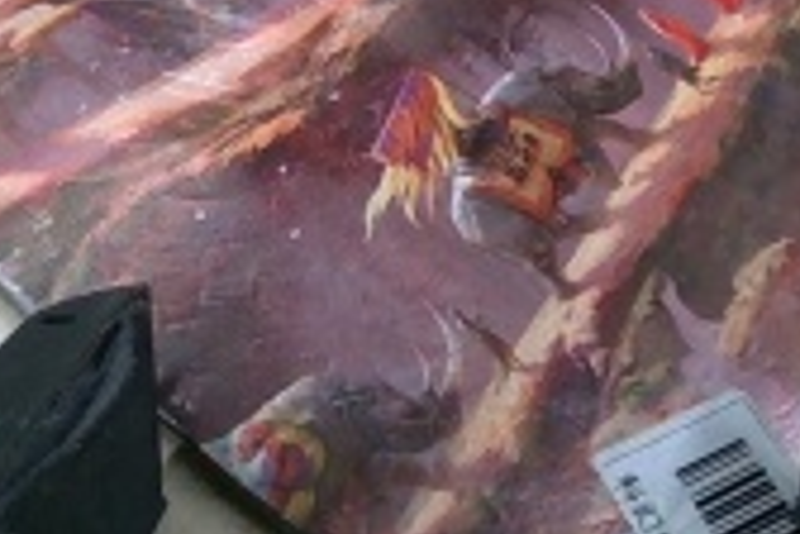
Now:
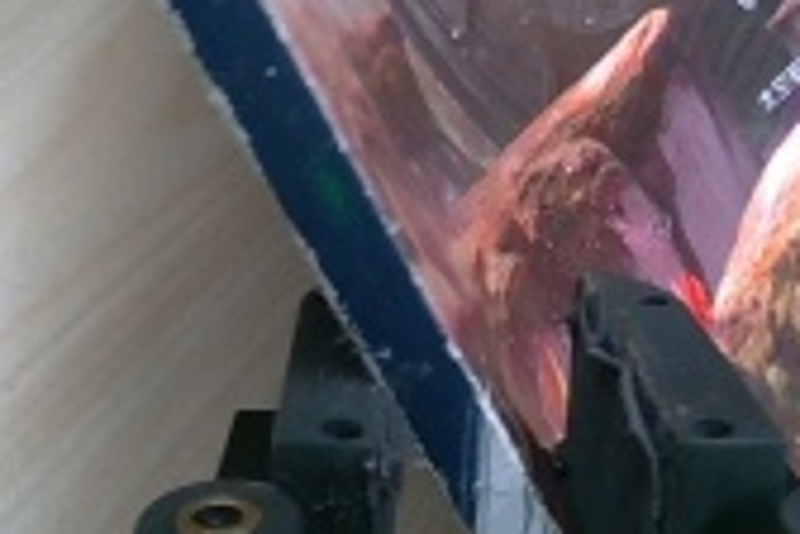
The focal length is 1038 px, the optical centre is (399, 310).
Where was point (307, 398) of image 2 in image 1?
on the gripper
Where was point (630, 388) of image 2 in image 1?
on the gripper
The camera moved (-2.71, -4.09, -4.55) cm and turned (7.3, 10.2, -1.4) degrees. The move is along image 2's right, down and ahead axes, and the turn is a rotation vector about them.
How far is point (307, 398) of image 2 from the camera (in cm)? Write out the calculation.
Same point in image 1: it moves with the camera, so can't triangulate
Depth by eye: about 8.5 cm
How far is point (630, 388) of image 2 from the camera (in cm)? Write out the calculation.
Same point in image 1: it moves with the camera, so can't triangulate
Depth by eye: about 8.6 cm
